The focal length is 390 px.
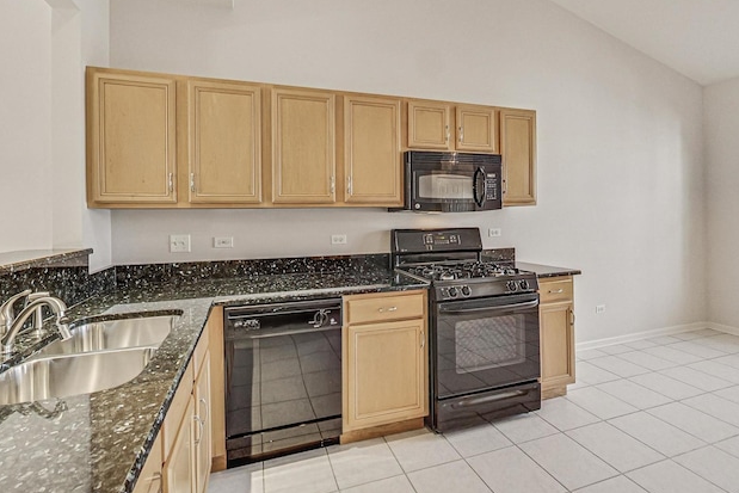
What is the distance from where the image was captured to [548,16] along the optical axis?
12.4 feet

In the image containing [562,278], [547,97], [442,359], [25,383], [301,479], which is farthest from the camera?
[547,97]

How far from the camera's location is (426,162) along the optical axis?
2863mm

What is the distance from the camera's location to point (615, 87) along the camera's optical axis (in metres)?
4.12

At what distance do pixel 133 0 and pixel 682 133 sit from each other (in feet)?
18.0

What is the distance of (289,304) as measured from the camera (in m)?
2.16

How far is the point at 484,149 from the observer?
310 centimetres

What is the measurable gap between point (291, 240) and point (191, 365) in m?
1.54

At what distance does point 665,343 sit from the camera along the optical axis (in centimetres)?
422

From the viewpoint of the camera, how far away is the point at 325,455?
2307 millimetres

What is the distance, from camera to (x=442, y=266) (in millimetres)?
3124

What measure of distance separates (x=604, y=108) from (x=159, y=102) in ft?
13.4

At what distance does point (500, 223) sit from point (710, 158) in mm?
3059

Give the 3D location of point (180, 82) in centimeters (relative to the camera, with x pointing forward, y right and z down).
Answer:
(233, -112, -97)

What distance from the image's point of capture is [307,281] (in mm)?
2580

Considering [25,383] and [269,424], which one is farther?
[269,424]

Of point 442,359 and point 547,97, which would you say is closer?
point 442,359

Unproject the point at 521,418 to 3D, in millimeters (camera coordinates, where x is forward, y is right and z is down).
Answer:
(2722, 1042, 1183)

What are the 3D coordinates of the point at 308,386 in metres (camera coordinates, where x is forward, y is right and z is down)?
(2.25, -0.35, 0.80)

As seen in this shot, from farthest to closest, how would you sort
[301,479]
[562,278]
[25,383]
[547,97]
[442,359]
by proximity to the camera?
[547,97] → [562,278] → [442,359] → [301,479] → [25,383]

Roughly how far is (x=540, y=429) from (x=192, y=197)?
2.64 m

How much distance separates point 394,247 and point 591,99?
8.76 ft

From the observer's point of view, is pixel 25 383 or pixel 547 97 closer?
pixel 25 383
